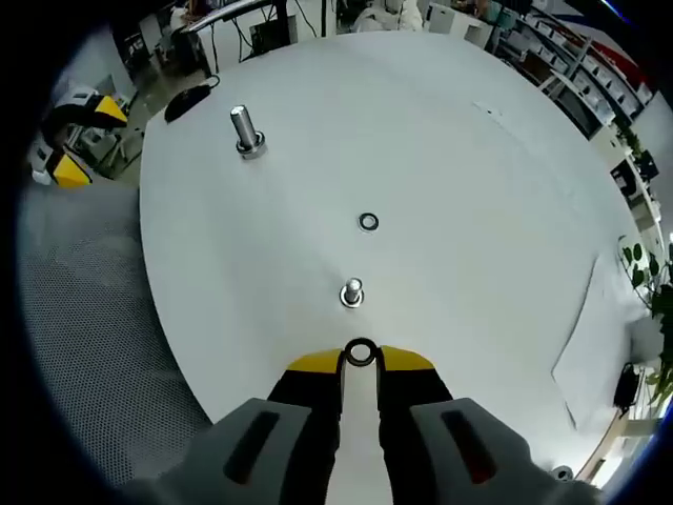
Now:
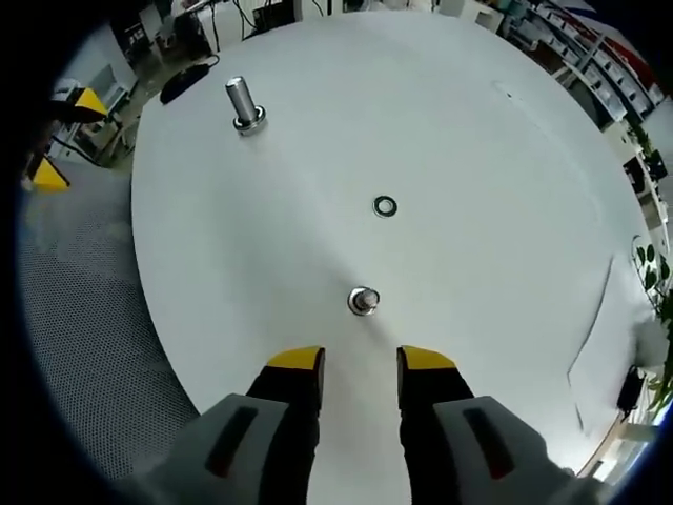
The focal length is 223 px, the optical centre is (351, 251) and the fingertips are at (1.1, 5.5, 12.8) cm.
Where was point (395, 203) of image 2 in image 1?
[377, 219]
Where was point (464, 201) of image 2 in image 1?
[441, 213]
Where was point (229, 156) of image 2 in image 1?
[231, 176]
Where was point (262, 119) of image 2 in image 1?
[262, 144]
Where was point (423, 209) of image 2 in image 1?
[403, 222]
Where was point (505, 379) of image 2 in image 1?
[489, 377]
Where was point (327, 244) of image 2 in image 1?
[320, 253]
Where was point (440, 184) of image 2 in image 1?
[419, 199]
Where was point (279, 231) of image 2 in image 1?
[278, 244]
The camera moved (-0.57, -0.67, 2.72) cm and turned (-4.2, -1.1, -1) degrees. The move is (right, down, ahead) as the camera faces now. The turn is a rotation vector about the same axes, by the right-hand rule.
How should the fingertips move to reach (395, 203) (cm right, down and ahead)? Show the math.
Match in image 1: (377, 219)
Lens distortion: too large to triangulate
Estimated depth ≈ 17.8 cm
Right of the camera = (x - centre x) × depth / focal length = (395 - 351) × 17.8 / 223 = 3.5 cm
Down from the camera = (y - centre y) × depth / focal length = (203 - 251) × 17.8 / 223 = -3.8 cm
Offset = (right, down, depth) - fingertips = (3.5, -3.8, 17.8) - (1.1, 5.5, 12.8) = (2.4, -9.3, 5.0) cm
Would closing now pinch that exact spot? no
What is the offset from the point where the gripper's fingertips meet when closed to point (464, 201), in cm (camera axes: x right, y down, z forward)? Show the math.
Match in image 1: (441, 213)
Lens distortion: too large to triangulate
Estimated depth ≈ 18.2 cm
Right of the camera ≈ 10.3 cm
Down from the camera ≈ -4.5 cm
Offset = (right, down, depth) - fingertips = (10.3, -4.5, 18.2) - (1.1, 5.5, 12.8) = (9.2, -10.0, 5.4) cm
Would closing now pinch that exact spot? no
